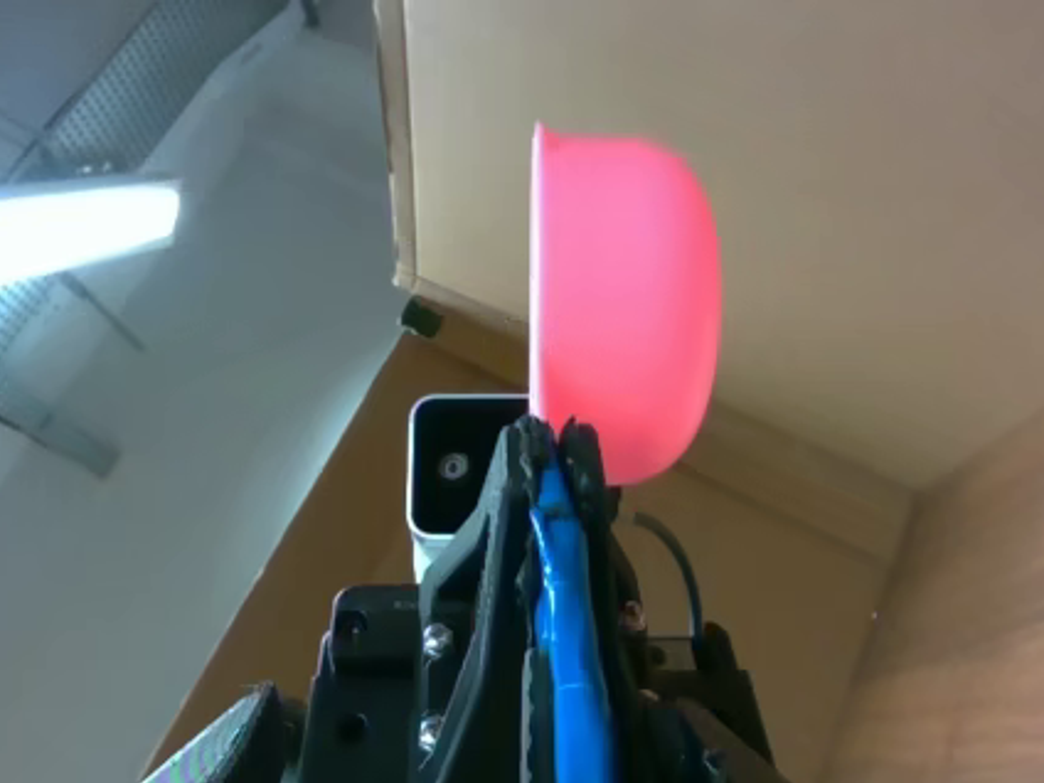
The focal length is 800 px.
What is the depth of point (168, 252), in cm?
274.8
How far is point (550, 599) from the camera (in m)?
0.105
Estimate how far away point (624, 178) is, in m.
0.138
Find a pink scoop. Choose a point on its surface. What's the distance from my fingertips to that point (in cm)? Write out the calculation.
Where the fingertips would meet: at (470, 734), depth ≈ 9.5 cm
Pink scoop: at (624, 249), depth ≈ 13.6 cm
Forward = object depth − fingertip depth = 13.6 − 9.5 = 4.1 cm
Right of the fingertips ≈ 2.6 cm
Down from the fingertips ≈ -6.8 cm
Distance = √(forward² + right² + down²) = √(4.1² + 2.6² + (-6.8)²) = 8.4 cm
